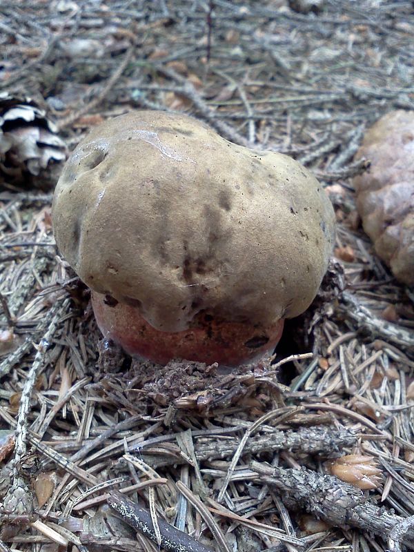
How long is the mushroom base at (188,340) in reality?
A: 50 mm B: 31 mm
A: 50 mm

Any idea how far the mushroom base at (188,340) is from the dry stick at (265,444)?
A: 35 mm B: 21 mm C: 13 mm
A: 35 mm

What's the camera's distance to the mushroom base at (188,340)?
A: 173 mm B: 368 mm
A: 173 mm

